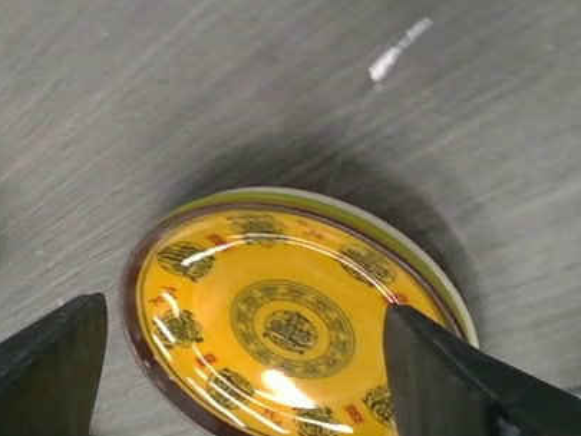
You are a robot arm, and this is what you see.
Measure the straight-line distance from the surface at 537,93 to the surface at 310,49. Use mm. 75 millimetres
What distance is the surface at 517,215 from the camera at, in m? 0.223 metres
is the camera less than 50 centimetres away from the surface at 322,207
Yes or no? yes
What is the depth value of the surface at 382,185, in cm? 23.5 centimetres
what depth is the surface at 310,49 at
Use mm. 218 millimetres
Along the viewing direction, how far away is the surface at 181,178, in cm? 26.3 centimetres
